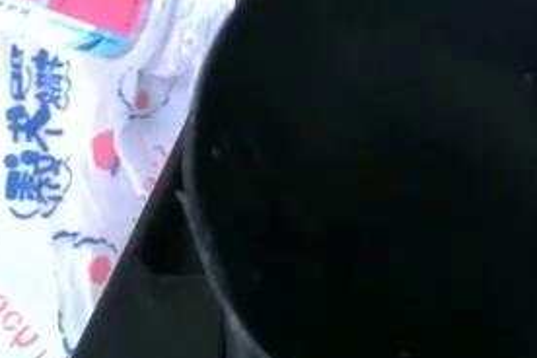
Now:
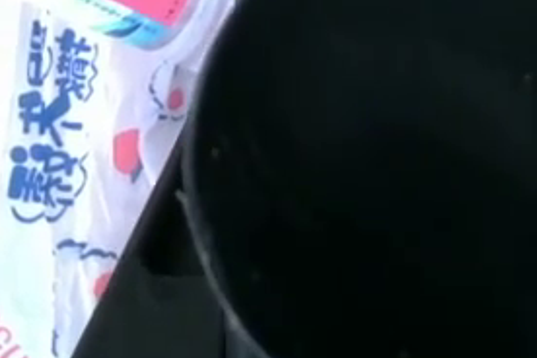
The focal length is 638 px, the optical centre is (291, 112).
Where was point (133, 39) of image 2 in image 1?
[98, 52]
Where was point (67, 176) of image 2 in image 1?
[54, 176]
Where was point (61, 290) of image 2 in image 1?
[61, 276]
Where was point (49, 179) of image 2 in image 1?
[40, 180]
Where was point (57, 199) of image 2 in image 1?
[48, 196]
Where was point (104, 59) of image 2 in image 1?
[76, 72]
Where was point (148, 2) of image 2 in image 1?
[108, 18]
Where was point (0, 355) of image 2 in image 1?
[14, 334]
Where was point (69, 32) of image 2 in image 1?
[43, 51]
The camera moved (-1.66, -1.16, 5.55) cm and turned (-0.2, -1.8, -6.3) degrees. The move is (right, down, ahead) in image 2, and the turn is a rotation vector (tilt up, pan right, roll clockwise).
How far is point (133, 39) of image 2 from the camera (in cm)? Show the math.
Same point in image 1: (98, 52)
Lens distortion: small
Without the rotation = (98, 52) rotated by (0.2, 1.8, 6.3) degrees = (127, 31)
Disparity in y = 31 - 39 = -8 px, too small to triangulate
Estimated depth ≈ 28.9 cm
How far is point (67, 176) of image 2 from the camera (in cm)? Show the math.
Same point in image 1: (54, 176)
Lens distortion: small
Without the rotation = (54, 176) rotated by (0.2, 1.8, 6.3) degrees = (71, 148)
Disparity in y = 148 - 176 = -28 px
Pixels from centre = 148 - 112 = 36 px
Depth = (focal length × move down - pixels from centre × move ahead) / disparity = (638 × (-1.16) - 36 × 5.55) / (-28) = (-740.08 - 199.8) / (-28) = -939.88 / (-28) = 33.6 cm
